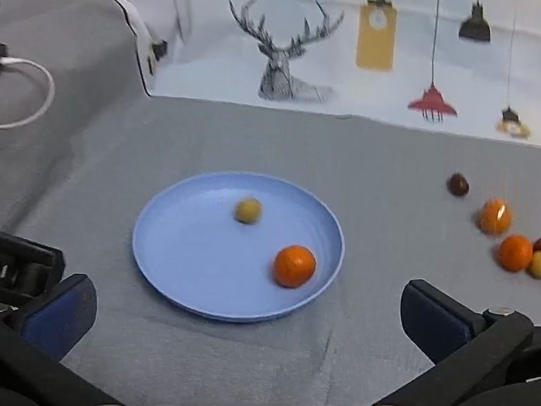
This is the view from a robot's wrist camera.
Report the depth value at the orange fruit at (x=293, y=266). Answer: 40.0 cm or so.
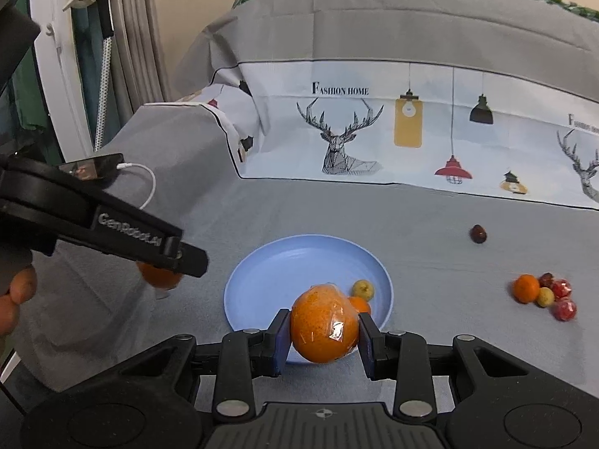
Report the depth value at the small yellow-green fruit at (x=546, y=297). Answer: 32.9 cm or so.
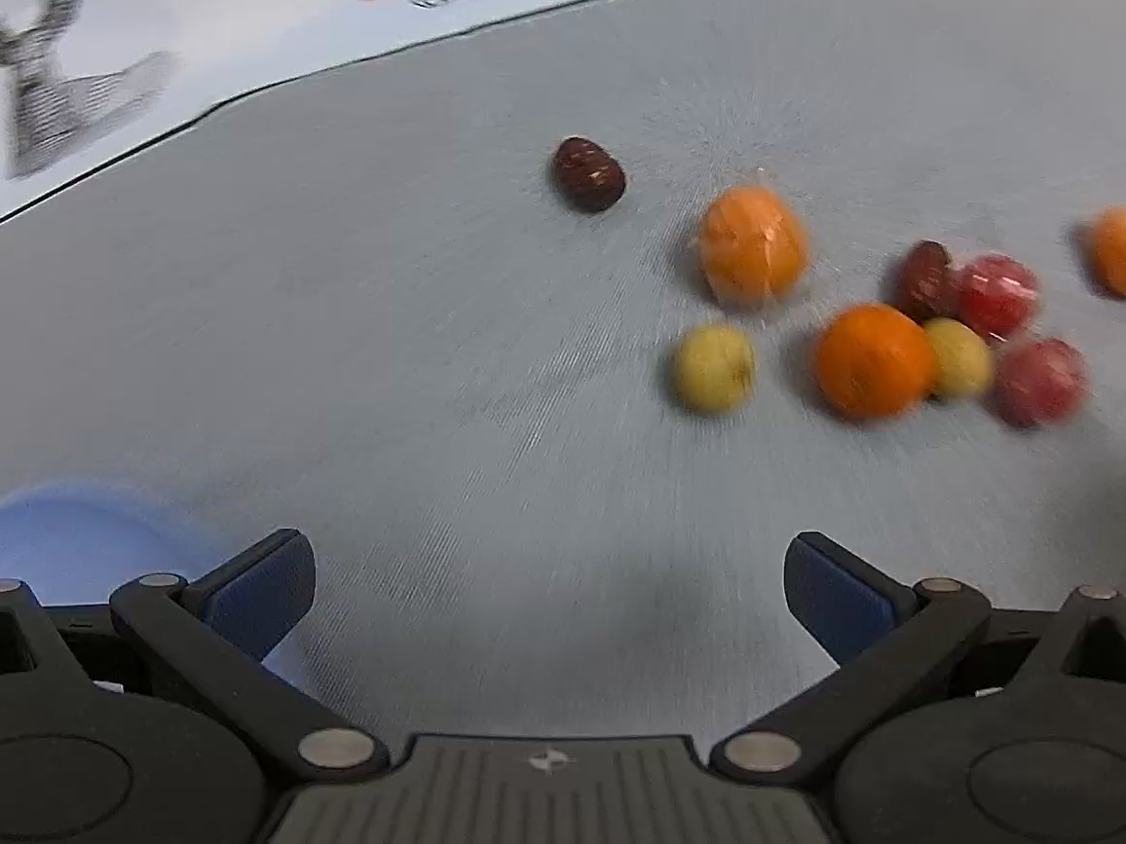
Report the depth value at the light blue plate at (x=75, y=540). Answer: 19.1 cm or so.
